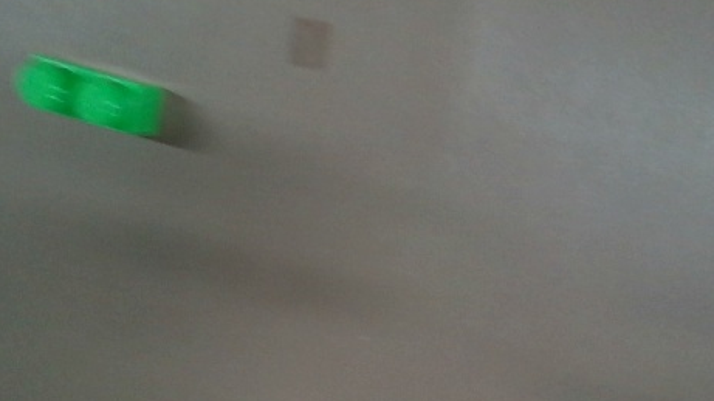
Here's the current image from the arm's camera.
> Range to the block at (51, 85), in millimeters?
337
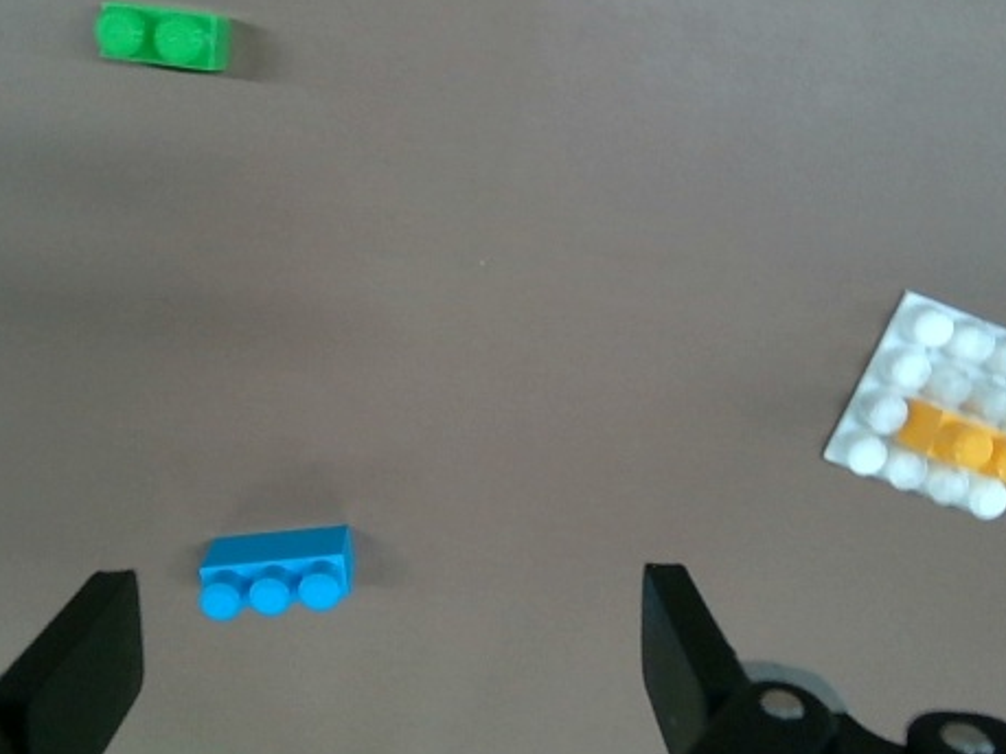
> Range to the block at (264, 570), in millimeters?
544
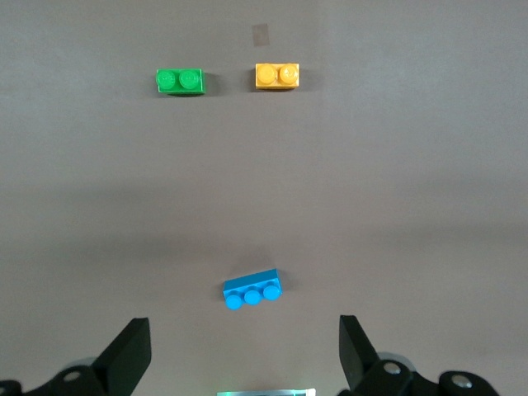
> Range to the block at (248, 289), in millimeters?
523
